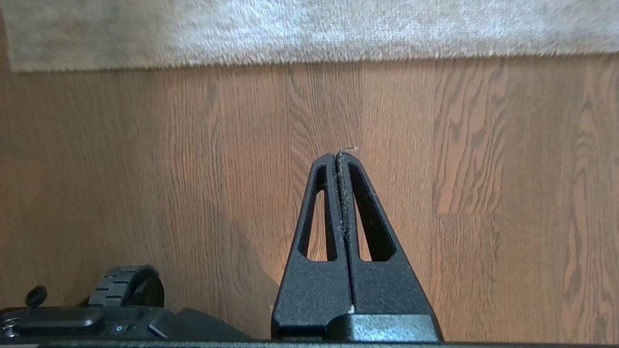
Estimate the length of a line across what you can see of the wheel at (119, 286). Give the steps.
Actual span ≈ 10.3 cm
Endpoints: (96, 286), (162, 286)
Span in pixels = 162 - 96 = 66 px
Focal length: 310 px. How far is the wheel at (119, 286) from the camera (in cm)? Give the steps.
Distance = focal length * actual span / span in pixels = 310 * 10.3 / 66 = 48.4 cm
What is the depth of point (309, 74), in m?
0.53
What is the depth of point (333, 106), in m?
0.54
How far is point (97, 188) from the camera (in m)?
0.57
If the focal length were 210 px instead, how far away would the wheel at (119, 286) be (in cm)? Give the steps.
Distance = focal length * actual span / span in pixels = 210 * 10.3 / 66 = 32.8 cm
